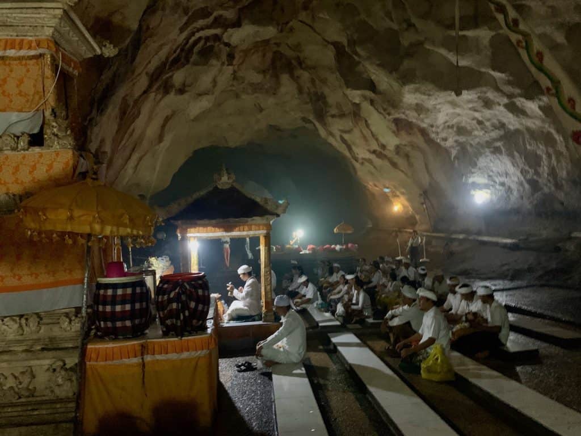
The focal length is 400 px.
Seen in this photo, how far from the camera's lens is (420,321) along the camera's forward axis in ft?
25.4

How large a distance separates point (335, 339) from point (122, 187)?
27.0ft

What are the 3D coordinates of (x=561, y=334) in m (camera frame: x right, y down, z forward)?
(5.52, 2.37, 8.12)

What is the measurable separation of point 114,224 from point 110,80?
20.0 ft

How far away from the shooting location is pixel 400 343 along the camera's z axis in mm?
7340

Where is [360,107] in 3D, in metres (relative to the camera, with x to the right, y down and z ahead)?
(2.86, -4.56, 16.42)

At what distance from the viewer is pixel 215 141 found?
20844 mm

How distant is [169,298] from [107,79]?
6.00 metres

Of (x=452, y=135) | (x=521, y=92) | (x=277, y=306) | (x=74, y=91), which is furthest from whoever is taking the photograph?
(x=452, y=135)

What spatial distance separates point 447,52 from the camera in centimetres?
1181

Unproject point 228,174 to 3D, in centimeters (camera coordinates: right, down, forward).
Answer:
(-149, -107, 968)

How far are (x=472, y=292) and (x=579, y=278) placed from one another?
19.4ft

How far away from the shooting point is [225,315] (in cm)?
984

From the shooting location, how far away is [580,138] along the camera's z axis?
27.5 ft

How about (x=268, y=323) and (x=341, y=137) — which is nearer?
(x=268, y=323)

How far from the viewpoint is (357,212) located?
27.5 m

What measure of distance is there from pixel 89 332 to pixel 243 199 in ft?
17.2

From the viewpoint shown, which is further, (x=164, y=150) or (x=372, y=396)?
(x=164, y=150)

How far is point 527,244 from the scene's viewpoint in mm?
13930

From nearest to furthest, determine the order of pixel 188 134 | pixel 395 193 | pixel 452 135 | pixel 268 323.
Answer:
pixel 268 323
pixel 452 135
pixel 188 134
pixel 395 193

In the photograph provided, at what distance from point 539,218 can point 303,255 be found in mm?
9594

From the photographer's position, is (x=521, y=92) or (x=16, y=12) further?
(x=521, y=92)

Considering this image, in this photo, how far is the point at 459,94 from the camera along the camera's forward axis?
32.1 feet
